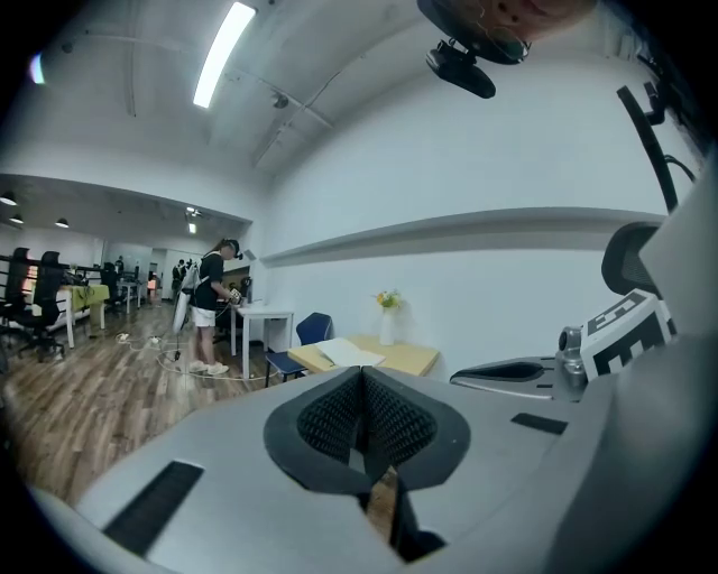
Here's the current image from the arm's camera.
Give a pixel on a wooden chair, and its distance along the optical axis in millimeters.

No wooden chair in this image

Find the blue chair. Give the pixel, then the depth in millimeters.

313,330, 1550 mm

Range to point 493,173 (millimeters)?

655 mm

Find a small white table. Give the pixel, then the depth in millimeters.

266,312, 1766 mm

